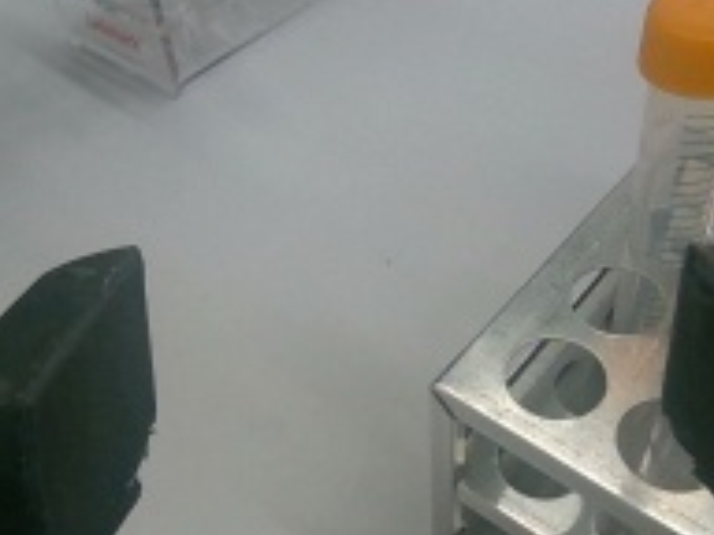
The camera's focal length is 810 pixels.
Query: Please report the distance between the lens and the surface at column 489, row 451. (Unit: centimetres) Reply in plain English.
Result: From the look of it, the surface at column 489, row 451 is 16.9 cm from the camera.
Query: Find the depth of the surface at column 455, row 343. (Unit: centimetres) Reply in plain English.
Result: The z-distance from the camera to the surface at column 455, row 343 is 24.9 cm.
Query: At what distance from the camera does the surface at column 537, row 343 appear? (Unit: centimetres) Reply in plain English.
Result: The distance from the camera to the surface at column 537, row 343 is 15.7 cm.
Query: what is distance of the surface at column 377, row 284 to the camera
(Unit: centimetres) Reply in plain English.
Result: From where the picture was taken, the surface at column 377, row 284 is about 26.8 cm away.
